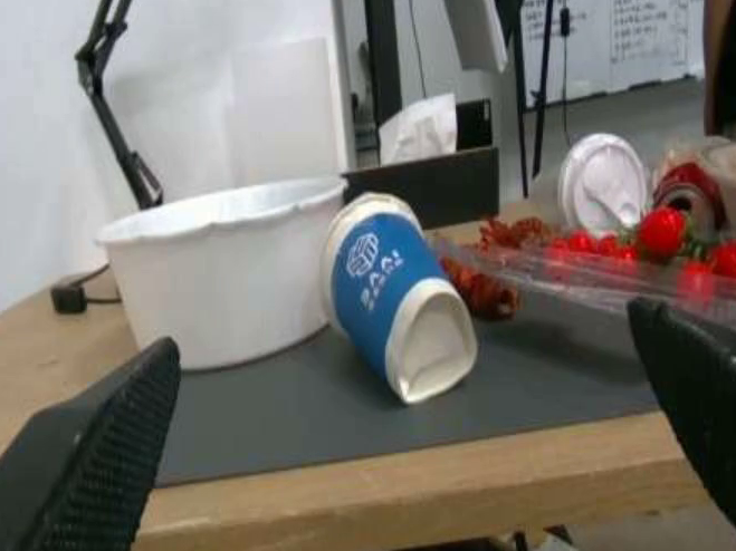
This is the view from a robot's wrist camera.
distance from camera to the point at (133, 456): 97 millimeters
the tipped blue paper cup at (394, 296) depth value: 326 millimeters
distance from the point at (218, 84) to the point at (337, 47): 190 millimeters
